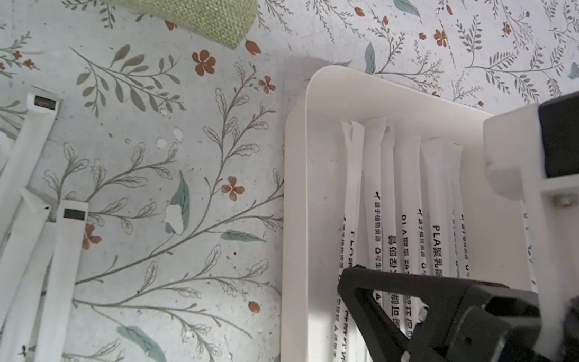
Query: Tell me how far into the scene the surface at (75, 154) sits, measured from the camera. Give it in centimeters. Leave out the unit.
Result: 17.8
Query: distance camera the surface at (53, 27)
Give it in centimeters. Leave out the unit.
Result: 18.8
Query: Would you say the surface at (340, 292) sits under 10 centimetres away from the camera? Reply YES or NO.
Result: NO
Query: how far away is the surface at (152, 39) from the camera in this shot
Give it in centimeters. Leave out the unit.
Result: 21.4
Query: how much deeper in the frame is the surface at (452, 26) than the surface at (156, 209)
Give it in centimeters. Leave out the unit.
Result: 17.4
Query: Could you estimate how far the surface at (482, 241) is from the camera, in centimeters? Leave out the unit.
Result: 29.6
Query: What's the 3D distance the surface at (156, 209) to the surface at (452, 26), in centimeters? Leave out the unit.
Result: 32.4
